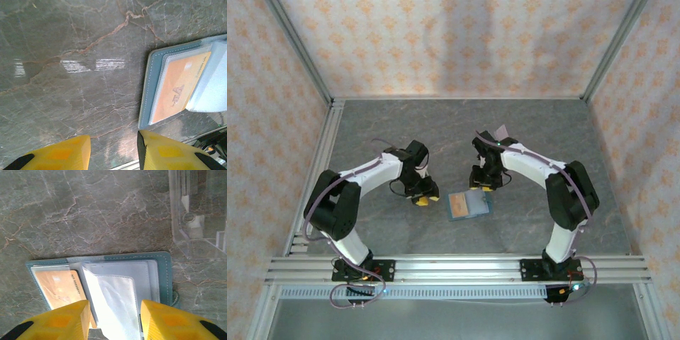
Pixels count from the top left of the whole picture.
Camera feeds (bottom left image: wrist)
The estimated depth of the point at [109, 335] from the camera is 16.8 centimeters.
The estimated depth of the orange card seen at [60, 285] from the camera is 15.1 centimeters.
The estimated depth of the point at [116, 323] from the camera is 14.5 centimeters.
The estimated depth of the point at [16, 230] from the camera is 15.0 centimeters.
